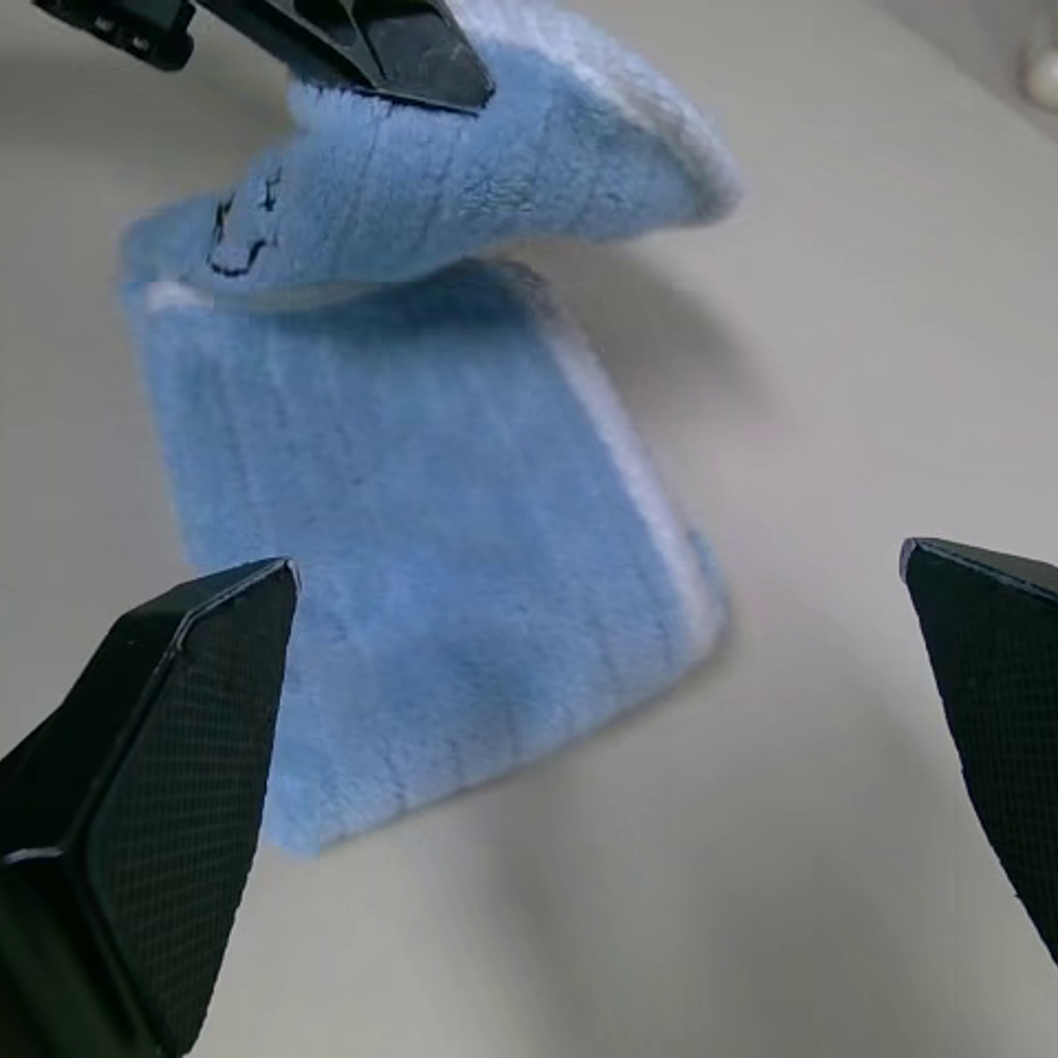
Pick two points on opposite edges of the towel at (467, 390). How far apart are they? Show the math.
Physical size: about 13.4 cm
Edges: (389, 104), (565, 744)
Size in pixels = sqrt((565 - 389)^2 + (744 - 104)^2) = 664 px
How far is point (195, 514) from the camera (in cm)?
20.1
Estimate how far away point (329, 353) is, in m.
0.22
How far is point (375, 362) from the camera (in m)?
0.22
